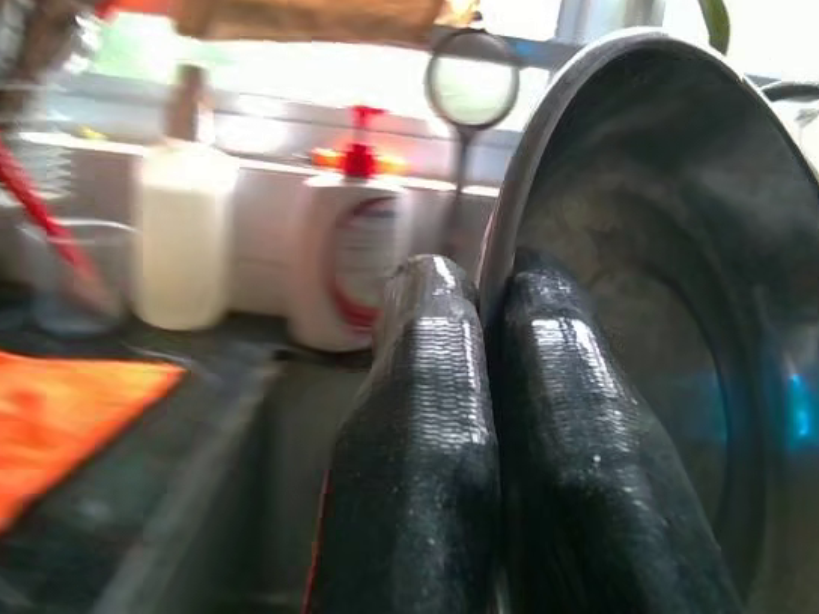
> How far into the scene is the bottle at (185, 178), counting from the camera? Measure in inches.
~17.4 in
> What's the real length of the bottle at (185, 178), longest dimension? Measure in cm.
~20.0 cm
